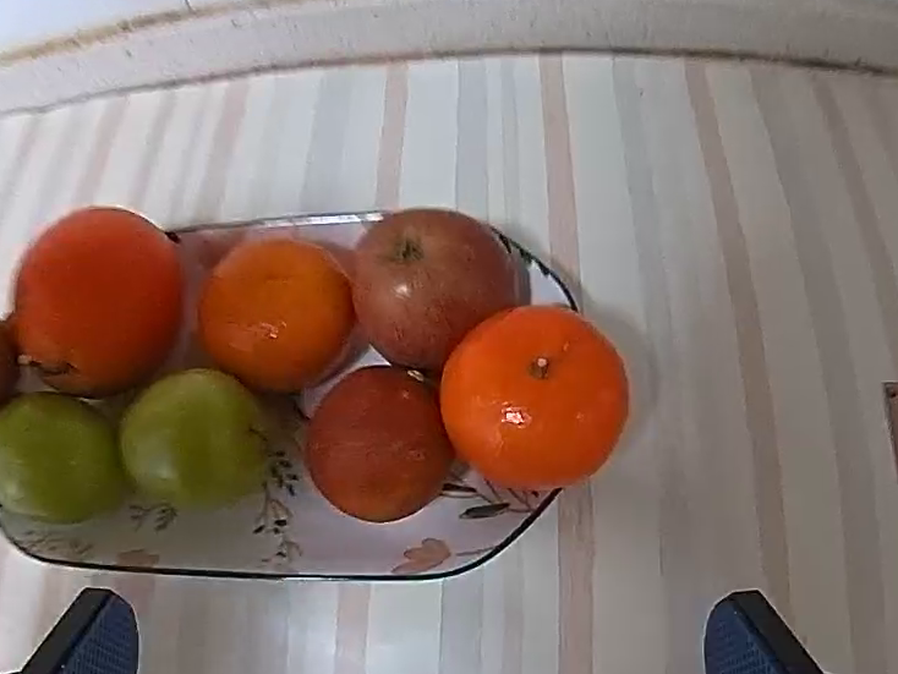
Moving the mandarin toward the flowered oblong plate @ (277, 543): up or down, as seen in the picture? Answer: down
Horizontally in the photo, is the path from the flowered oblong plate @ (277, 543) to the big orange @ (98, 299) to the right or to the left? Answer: left
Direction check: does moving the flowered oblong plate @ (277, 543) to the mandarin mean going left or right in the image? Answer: right
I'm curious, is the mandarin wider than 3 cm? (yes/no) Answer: yes
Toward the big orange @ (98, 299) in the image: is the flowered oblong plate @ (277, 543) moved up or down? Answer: up
